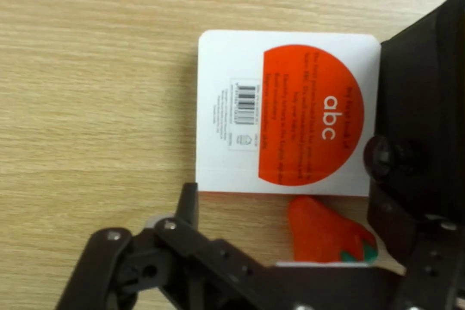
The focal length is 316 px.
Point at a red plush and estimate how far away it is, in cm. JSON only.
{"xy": [322, 235], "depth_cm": 16.1}
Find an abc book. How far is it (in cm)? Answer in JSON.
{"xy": [290, 111], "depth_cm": 17.6}
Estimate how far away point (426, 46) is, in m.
0.135
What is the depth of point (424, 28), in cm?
13.7
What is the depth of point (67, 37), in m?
0.191
